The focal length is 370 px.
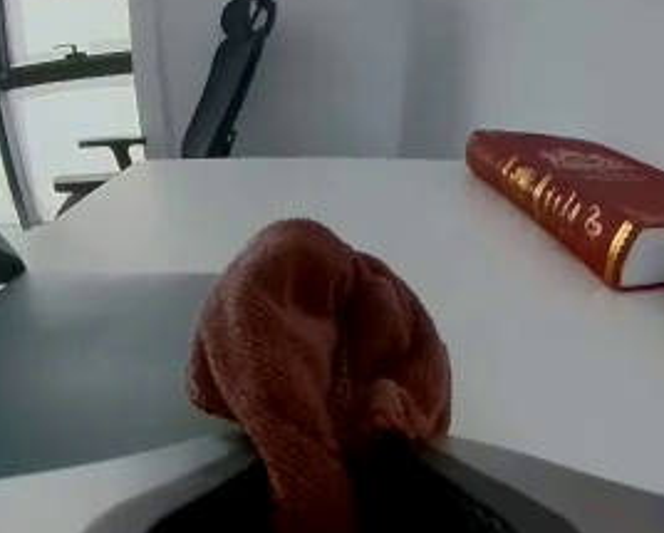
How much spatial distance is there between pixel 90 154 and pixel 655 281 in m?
2.119

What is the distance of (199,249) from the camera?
0.263m

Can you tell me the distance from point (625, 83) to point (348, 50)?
1.172 m

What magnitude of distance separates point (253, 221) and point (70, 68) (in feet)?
6.025

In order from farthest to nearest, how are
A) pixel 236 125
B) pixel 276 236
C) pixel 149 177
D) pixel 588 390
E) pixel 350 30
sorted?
1. pixel 236 125
2. pixel 350 30
3. pixel 149 177
4. pixel 588 390
5. pixel 276 236

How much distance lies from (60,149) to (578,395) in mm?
2207

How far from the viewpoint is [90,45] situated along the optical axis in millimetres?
1412

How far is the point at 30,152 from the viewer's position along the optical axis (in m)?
1.622

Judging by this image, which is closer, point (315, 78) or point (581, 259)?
point (581, 259)

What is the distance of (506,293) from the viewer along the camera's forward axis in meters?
0.220

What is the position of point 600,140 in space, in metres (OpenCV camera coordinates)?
(0.356, -0.165, 0.411)

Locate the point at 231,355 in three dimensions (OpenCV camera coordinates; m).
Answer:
(-0.024, 0.021, 0.087)

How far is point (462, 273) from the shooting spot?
0.239 m

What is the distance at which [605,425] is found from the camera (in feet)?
0.434

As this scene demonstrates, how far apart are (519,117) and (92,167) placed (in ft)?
6.267

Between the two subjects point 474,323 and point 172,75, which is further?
point 172,75

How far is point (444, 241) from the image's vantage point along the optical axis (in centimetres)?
27.9

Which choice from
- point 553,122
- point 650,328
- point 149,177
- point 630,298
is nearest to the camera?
point 650,328

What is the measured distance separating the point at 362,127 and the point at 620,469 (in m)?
1.502

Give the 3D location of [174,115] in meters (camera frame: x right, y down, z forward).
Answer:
(-0.639, -0.604, 1.378)

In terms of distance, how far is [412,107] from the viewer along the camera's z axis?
4.153 ft

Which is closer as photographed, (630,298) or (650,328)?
(650,328)

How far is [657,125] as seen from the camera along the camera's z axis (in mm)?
316
